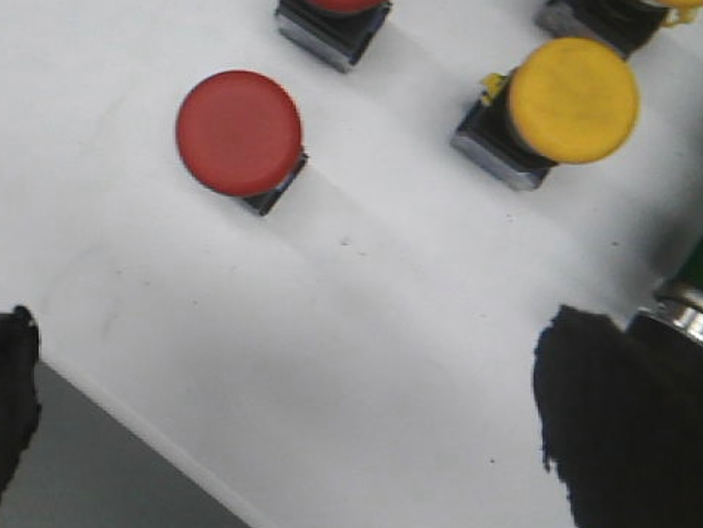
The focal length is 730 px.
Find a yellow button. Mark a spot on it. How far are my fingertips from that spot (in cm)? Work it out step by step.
Where the fingertips would meet: pixel (291, 405), depth ≈ 11.6 cm
Yellow button: pixel (575, 94), depth ≈ 22.1 cm
Forward = object depth − fingertip depth = 22.1 − 11.6 = 10.5 cm
Right of the fingertips ≈ 8.5 cm
Down from the fingertips ≈ -6.4 cm
Straight-line distance = √(forward² + right² + down²) = √(10.5² + 8.5² + (-6.4)²) = 14.9 cm
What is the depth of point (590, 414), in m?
0.10
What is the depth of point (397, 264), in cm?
28.9
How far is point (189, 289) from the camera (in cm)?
28.6
